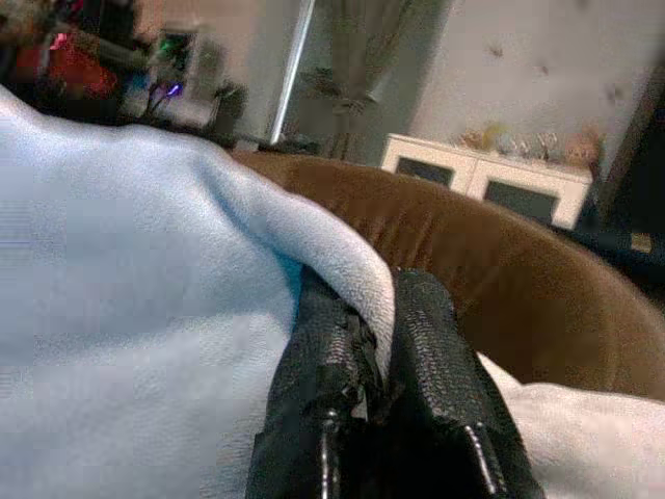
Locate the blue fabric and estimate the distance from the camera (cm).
(126, 313), 9 cm
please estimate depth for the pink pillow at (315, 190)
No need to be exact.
I'd need a view that shows the pink pillow, and this one doesn't.
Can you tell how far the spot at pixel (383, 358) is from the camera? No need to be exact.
Approximately 7 cm.
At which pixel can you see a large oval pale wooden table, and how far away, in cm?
I don't see the large oval pale wooden table anywhere in the frame.
